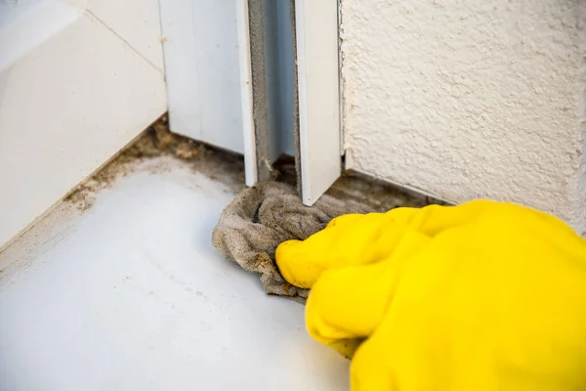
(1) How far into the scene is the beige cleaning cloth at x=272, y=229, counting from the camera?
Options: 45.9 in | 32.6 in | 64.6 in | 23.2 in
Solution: 23.2 in
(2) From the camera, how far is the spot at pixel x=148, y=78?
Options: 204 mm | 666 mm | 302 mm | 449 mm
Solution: 666 mm
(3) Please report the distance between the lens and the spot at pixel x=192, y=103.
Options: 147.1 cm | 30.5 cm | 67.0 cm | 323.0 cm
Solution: 67.0 cm
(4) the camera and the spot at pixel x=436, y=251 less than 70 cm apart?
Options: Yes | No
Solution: Yes
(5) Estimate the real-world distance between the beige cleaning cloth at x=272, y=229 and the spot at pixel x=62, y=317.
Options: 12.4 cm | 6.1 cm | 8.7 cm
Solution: 12.4 cm
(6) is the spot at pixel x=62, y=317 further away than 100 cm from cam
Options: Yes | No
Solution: No
